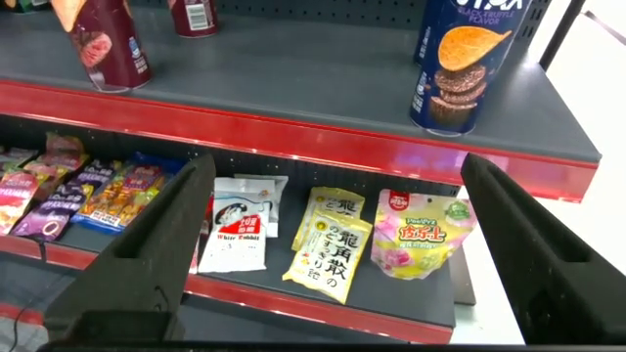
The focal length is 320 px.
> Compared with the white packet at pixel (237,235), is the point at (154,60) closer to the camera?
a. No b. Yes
b
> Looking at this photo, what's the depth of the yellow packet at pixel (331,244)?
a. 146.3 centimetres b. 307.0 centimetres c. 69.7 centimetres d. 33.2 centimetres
c
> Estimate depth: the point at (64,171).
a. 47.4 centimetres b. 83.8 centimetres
b
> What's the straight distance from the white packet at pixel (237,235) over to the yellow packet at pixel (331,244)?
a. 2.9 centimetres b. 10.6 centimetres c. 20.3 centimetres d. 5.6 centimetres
c
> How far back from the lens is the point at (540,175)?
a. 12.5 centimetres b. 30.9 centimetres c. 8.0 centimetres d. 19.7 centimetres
b
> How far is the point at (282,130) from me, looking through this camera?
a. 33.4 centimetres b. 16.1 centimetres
a
